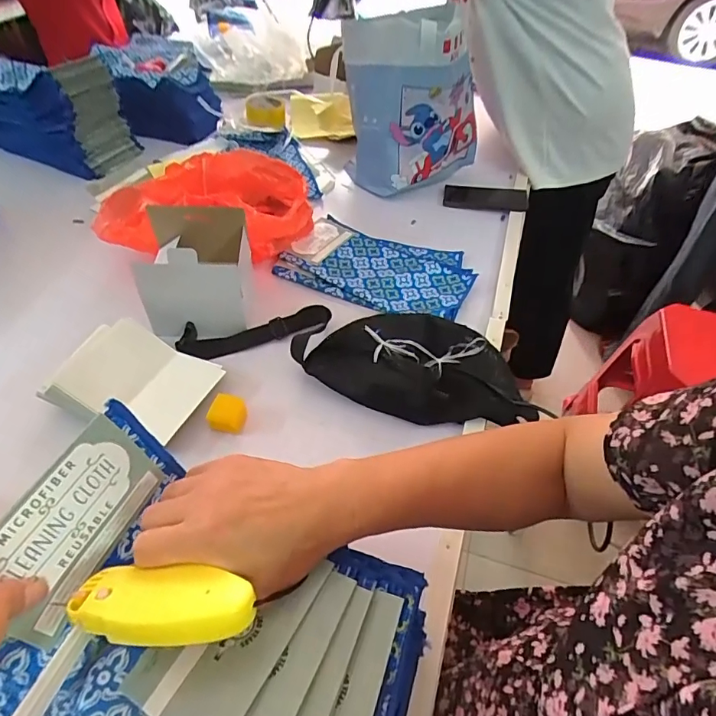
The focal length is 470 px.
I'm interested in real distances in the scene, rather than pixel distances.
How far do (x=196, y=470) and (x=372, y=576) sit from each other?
0.139 metres

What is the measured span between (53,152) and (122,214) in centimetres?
25.2

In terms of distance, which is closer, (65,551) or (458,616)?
(65,551)

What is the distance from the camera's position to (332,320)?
692 millimetres

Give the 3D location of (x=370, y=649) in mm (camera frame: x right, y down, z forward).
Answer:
(8, 187, 302)

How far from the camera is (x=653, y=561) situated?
0.824 feet

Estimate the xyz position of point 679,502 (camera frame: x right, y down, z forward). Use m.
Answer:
(0.169, 0.076, 0.247)

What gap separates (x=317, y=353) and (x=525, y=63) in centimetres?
76.1

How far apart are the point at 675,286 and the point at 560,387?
1.400ft

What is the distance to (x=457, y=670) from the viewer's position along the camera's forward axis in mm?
453

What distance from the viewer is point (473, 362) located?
0.599m

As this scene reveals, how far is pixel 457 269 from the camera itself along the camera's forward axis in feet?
2.513

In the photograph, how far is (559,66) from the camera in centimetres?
94.5

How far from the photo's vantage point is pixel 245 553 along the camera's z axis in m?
0.278

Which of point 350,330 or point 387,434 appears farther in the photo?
point 350,330

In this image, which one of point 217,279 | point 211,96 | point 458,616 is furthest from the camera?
point 211,96

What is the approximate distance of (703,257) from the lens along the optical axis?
123.4 centimetres

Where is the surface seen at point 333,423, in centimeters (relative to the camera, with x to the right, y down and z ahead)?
(-3.0, 8.0, 58.0)

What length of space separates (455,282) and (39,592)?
0.638 m

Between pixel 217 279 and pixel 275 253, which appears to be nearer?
pixel 217 279

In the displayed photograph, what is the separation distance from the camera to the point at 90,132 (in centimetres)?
89.0

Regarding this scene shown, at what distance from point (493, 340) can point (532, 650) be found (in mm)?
382

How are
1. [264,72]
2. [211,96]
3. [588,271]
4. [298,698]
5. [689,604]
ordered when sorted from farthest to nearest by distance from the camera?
[588,271], [264,72], [211,96], [298,698], [689,604]
